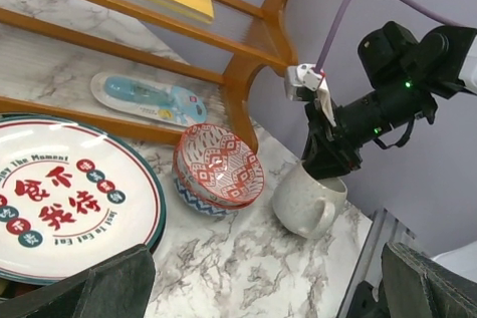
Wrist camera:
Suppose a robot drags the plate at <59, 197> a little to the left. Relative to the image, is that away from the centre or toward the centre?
Away from the centre.

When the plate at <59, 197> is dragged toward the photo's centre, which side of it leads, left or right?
Right.

